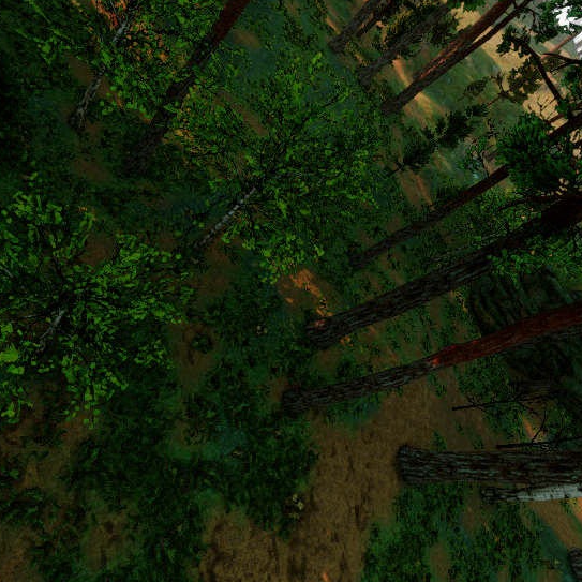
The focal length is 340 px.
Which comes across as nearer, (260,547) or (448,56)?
(260,547)

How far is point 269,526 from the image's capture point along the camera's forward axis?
35.4 ft

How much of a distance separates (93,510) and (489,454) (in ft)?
43.4

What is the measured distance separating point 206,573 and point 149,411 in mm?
4548

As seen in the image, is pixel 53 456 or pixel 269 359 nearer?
pixel 53 456

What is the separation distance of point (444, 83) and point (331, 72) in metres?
25.2

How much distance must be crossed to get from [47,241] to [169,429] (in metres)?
6.60

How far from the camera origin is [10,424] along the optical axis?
774cm

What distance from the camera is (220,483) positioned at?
10290 mm

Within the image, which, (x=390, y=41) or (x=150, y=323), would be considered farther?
(x=390, y=41)

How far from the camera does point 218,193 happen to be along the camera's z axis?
16.2 m

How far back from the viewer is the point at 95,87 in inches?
438

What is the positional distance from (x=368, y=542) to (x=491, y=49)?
219ft

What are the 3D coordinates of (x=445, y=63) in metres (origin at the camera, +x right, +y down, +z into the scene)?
(11.53, -17.12, 25.92)

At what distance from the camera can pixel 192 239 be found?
13898 millimetres

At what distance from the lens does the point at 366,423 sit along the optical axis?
1495 cm

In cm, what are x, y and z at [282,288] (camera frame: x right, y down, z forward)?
(-43, -11, 1522)

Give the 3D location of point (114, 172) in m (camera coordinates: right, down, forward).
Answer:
(-6.94, -4.66, 12.96)

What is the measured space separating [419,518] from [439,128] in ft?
94.0

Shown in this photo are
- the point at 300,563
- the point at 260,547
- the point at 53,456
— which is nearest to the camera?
the point at 53,456

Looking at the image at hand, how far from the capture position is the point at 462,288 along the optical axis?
2921 cm

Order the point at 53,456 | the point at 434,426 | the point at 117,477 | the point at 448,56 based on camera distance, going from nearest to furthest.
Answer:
the point at 53,456 → the point at 117,477 → the point at 434,426 → the point at 448,56

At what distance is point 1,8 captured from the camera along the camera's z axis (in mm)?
11694
